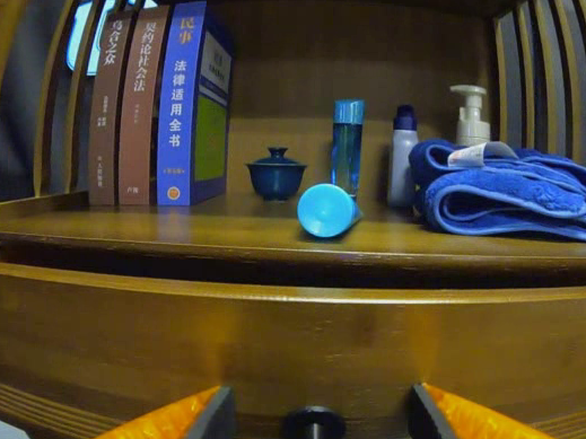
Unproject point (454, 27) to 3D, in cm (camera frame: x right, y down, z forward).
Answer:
(25.0, -36.5, 48.2)

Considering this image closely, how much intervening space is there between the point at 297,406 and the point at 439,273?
0.336ft

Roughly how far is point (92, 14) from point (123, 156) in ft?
0.69

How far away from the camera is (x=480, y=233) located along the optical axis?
236 mm

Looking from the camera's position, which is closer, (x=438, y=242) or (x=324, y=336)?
(x=324, y=336)

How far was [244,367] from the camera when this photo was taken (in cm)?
13.5

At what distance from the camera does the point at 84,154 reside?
0.37 metres

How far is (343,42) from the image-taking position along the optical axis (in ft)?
1.63

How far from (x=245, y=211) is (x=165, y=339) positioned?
205mm

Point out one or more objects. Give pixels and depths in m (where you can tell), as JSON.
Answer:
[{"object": "countertop", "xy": [134, 230]}, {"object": "drawer", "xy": [315, 345], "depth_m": 0.131}, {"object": "small lidded cup", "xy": [276, 174], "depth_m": 0.413}, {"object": "folded towel", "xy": [513, 193], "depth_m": 0.225}]

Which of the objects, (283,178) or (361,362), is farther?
(283,178)

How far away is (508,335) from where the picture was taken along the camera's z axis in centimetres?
12.7

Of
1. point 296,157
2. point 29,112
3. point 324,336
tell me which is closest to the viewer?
point 324,336

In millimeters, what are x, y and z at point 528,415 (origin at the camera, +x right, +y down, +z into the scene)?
(119, 113, 134)

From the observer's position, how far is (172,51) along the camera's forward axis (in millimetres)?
345

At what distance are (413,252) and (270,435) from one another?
0.12 m

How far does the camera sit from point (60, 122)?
0.81 m

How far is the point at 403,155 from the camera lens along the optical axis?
1.341ft
